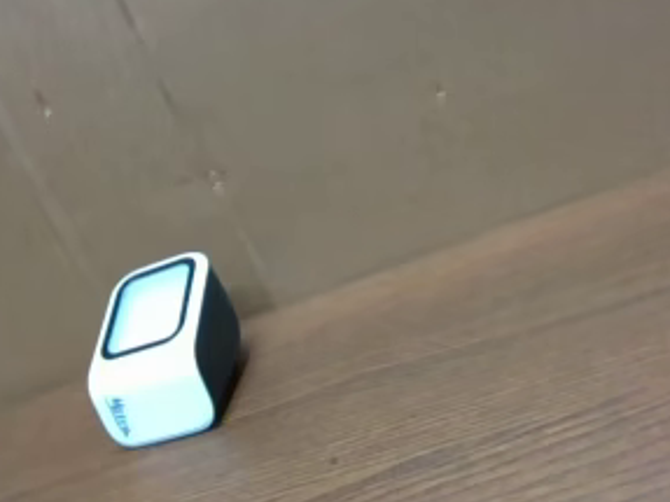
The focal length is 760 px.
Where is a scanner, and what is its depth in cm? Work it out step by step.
Position in the image: (162, 349)
Edges: (90, 377), (238, 328)
Apparent span = √((238 − 90)² + (377 − 328)²) = 156 px
True span ≈ 11.5 cm
Depth = focal length × true span ÷ apparent span = 760 × 11.5 ÷ 156 = 56.0 cm
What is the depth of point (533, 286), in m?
0.512
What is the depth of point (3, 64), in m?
0.599
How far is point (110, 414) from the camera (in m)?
0.536
